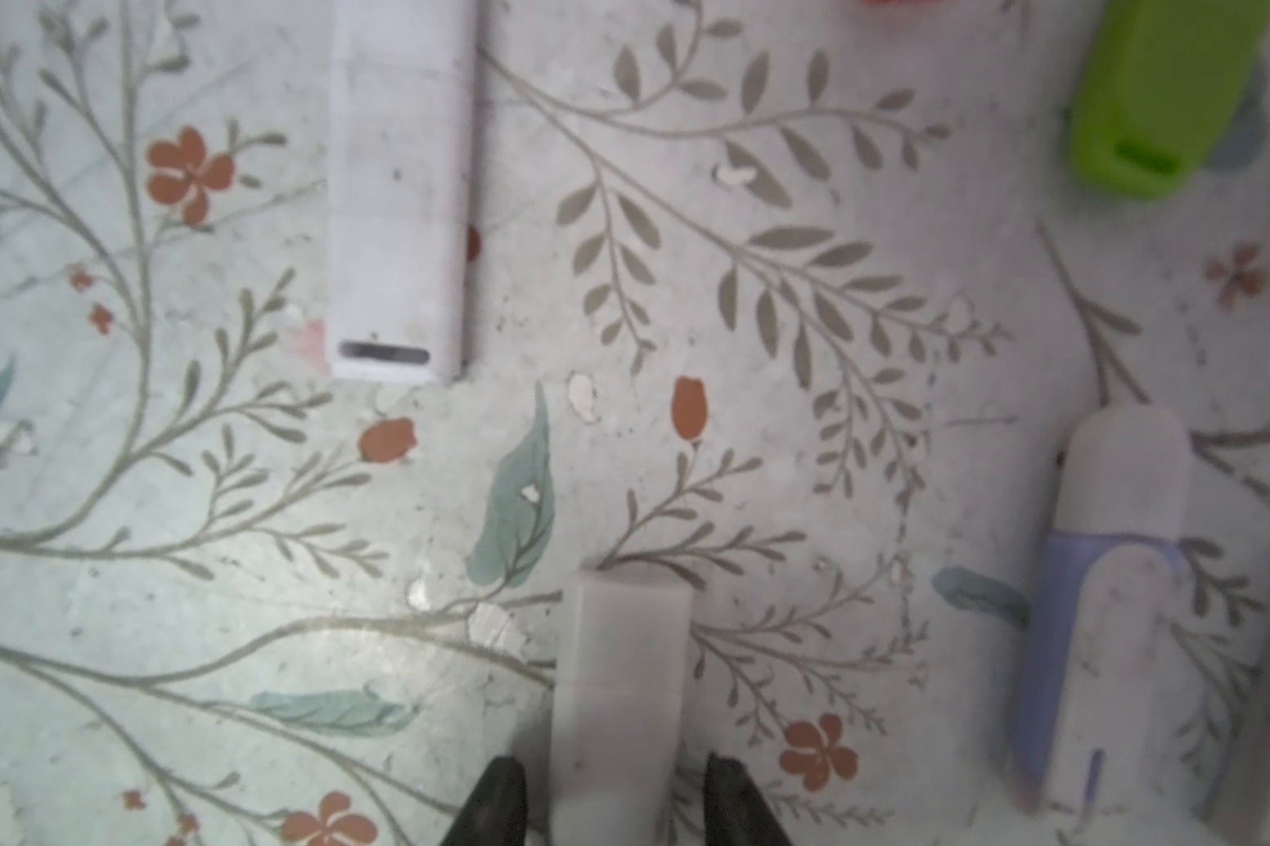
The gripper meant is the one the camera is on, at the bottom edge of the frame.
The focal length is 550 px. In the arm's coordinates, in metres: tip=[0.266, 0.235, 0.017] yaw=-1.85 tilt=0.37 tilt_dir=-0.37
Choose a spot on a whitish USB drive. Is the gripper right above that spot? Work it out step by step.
Whitish USB drive: at (622, 672)
Where the gripper would land: (618, 794)
Offset right in the picture ≈ 0.001 m
Offset up in the picture ≈ 0.021 m
Picture right, in the arm's axes = (cos(yaw), sin(yaw)) = (cos(-1.85), sin(-1.85)) = (-0.276, -0.961)
Picture up, in the arm's axes = (-sin(yaw), cos(yaw)) = (0.961, -0.276)
Move = offset right × picture right + offset up × picture up = 0.001 × (-0.276, -0.961) + 0.021 × (0.961, -0.276) = (0.020, -0.007) m
Goal = tip + move = (0.266, 0.235) + (0.020, -0.007) = (0.286, 0.228) m
Distance to move = √(0.020² + (-0.007)²) = 0.021 m
Lined up (within 0.02 m)? 0.021 ≥ 0.02, so no
